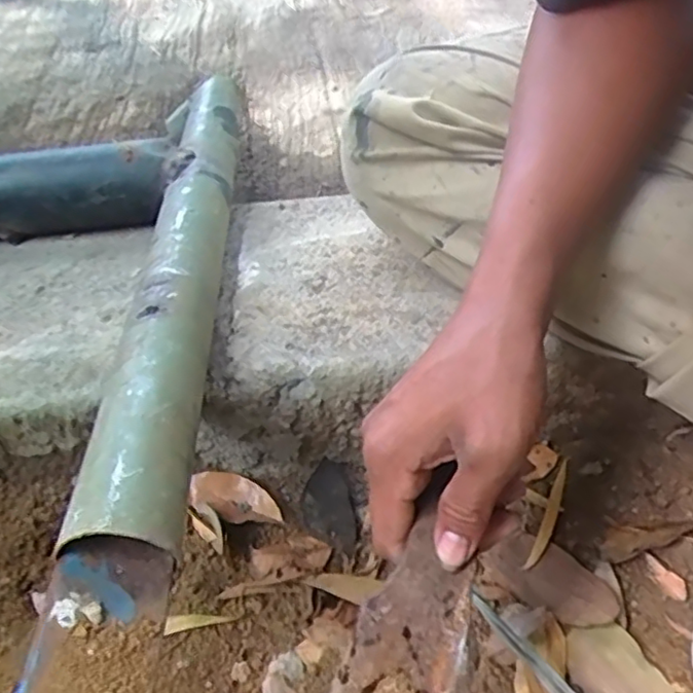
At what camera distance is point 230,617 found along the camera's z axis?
1.394 feet

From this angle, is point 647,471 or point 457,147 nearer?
point 457,147

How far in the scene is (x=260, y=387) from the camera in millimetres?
434

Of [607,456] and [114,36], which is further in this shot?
[114,36]

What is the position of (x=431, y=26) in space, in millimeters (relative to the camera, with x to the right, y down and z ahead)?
(148, -558, 1136)

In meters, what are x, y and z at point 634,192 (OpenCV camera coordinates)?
(0.162, -0.086, 0.367)

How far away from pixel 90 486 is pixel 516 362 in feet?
0.669

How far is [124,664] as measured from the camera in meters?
0.268

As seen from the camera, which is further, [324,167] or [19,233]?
[324,167]

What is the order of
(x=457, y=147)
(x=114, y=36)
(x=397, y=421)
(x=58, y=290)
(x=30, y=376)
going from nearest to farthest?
(x=397, y=421), (x=457, y=147), (x=30, y=376), (x=58, y=290), (x=114, y=36)

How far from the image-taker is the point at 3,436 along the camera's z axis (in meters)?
0.445

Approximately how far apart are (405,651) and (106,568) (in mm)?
139

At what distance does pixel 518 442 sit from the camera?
0.275 meters

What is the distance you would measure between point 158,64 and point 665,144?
0.909 m

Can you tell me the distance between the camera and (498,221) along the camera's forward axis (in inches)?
12.81

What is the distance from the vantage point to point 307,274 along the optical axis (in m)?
0.518

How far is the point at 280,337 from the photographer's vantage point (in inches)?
17.91

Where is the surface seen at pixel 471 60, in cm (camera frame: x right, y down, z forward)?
(8.1, -18.6, 42.3)

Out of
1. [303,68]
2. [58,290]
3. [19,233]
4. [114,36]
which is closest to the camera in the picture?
[58,290]

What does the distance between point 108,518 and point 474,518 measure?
16.3 cm

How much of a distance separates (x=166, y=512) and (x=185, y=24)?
1.193m

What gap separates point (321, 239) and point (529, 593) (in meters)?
0.320

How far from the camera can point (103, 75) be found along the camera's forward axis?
104.5 centimetres
